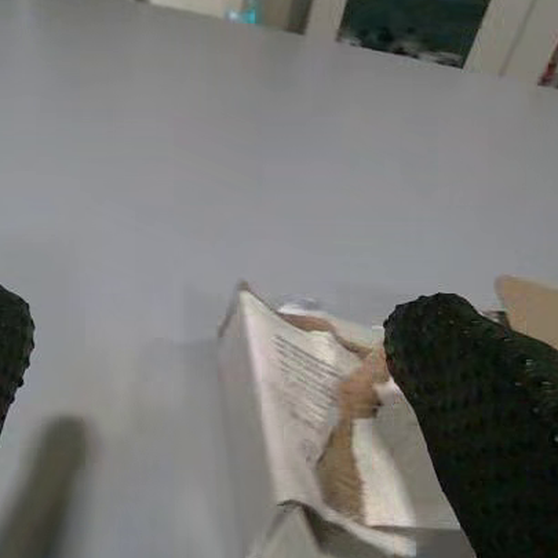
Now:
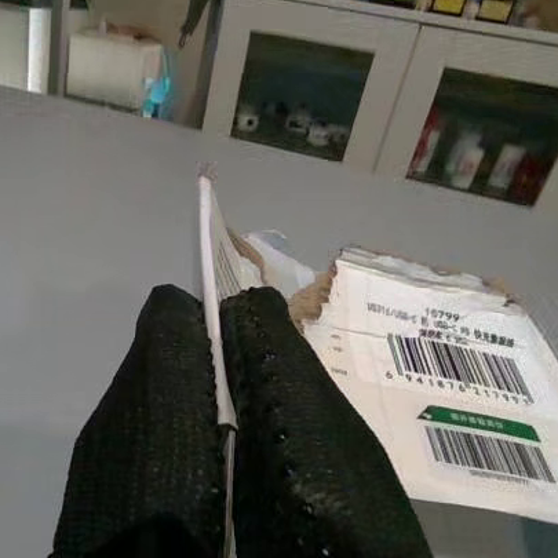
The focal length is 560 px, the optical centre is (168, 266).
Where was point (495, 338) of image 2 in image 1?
out of view
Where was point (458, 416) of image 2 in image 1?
out of view
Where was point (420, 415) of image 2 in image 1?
out of view
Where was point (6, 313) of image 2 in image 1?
[143, 171]
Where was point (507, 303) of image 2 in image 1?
out of view
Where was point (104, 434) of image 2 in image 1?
on the gripper
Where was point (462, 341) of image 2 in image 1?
out of view
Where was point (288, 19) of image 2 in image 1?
out of view
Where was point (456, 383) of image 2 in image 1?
out of view
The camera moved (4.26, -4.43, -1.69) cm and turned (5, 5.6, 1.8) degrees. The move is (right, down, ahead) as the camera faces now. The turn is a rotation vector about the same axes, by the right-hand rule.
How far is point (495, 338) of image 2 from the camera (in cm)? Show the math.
In image 1: out of view, so can't triangulate
Depth ≈ 15.3 cm
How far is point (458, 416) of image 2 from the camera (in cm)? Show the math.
In image 1: out of view, so can't triangulate
Depth ≈ 13.1 cm
